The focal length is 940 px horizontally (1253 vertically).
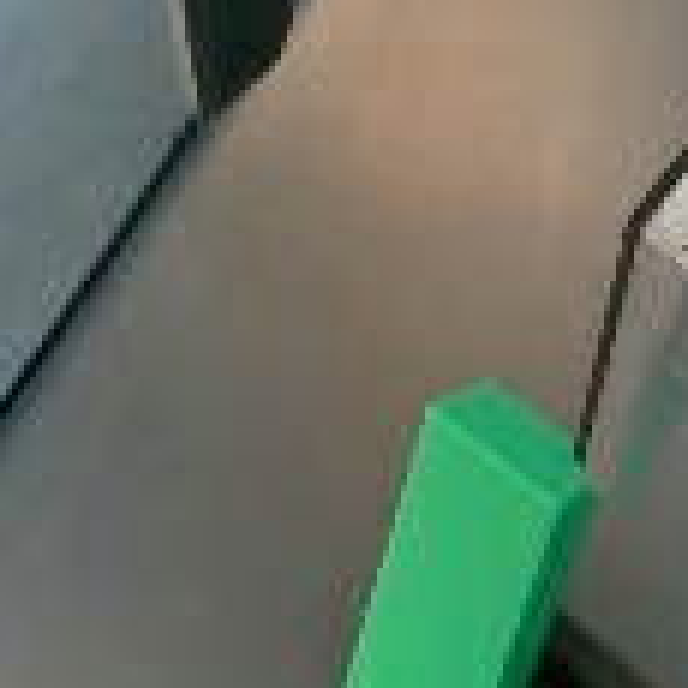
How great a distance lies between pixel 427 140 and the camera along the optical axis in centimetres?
32.4

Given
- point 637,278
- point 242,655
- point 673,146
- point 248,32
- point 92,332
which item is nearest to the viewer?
point 637,278

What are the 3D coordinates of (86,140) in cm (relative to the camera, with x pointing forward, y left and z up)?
(32.6, 8.8, 5.2)

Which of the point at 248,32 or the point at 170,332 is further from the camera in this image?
the point at 170,332

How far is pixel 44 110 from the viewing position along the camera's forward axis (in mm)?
321

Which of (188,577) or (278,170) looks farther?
(278,170)

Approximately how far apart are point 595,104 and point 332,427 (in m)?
0.121

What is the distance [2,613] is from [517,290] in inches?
7.05

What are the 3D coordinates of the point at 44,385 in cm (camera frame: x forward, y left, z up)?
(32.0, 10.2, -1.1)

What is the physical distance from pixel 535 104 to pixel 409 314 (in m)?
0.072

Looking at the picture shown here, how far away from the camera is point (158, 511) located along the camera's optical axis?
29.3 cm

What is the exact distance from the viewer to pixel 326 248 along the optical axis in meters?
0.316

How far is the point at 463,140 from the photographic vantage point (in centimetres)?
32.1

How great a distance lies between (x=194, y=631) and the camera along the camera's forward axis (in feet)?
0.903

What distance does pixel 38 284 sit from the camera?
31.7 centimetres

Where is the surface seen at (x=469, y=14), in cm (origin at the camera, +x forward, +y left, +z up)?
(34.0, -4.5, 8.8)

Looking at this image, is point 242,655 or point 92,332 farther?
point 92,332

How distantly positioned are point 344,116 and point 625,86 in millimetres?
96

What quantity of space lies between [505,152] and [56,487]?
0.170m

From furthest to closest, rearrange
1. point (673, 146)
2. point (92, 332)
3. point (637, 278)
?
point (92, 332) > point (673, 146) > point (637, 278)

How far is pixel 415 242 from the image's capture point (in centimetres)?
31.0

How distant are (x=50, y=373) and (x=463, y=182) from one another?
14.8cm

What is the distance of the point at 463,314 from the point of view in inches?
11.66
